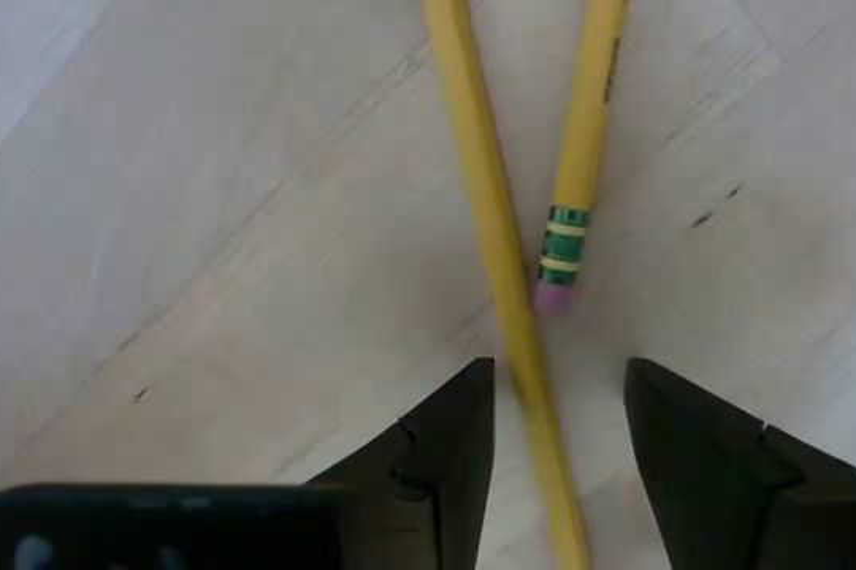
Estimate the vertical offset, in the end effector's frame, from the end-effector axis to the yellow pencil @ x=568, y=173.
About 4.3 centimetres up.
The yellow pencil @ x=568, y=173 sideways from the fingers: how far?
Estimate: 0.2 centimetres right.
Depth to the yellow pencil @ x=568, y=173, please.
About 9.3 centimetres.
